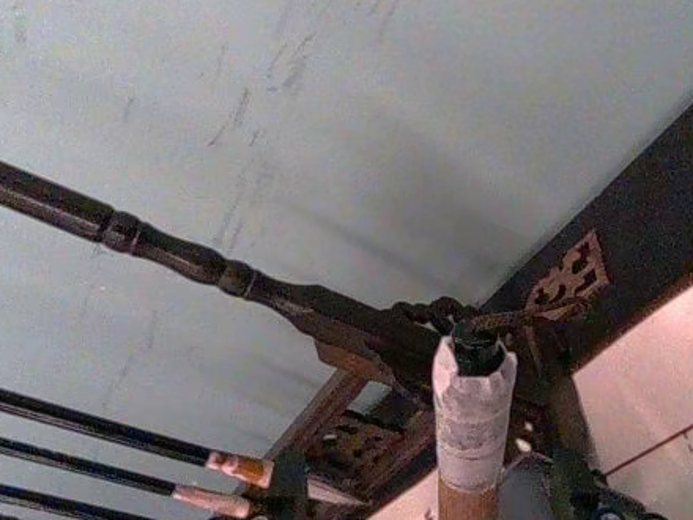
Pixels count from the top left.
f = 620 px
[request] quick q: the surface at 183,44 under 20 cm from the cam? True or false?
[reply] False
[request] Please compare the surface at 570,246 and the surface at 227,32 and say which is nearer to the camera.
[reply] The surface at 227,32
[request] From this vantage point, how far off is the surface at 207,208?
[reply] Approximately 35.4 cm
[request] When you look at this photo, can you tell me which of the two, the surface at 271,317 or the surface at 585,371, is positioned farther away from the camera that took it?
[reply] The surface at 271,317
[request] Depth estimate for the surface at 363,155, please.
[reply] Approximately 32.2 cm
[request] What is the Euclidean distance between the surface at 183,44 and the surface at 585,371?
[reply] Approximately 23.4 cm
